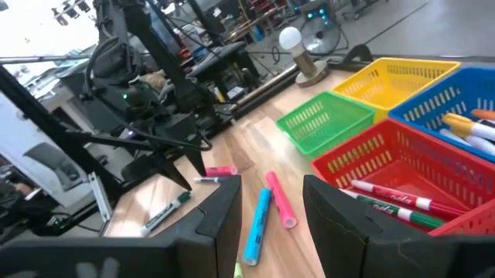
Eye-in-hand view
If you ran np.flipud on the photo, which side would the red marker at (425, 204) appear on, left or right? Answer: right
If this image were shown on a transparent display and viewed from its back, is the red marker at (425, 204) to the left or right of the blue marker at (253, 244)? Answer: left
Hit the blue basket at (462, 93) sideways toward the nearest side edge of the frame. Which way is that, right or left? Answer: right
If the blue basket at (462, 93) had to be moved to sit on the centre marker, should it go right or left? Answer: left
